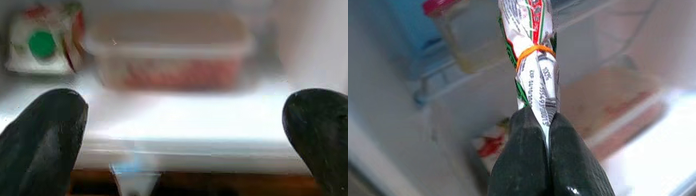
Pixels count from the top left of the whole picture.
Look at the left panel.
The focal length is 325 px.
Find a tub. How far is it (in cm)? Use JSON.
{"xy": [168, 50], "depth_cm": 34.2}
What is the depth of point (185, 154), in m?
0.300
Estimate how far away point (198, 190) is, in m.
0.307
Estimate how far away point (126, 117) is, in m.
0.331
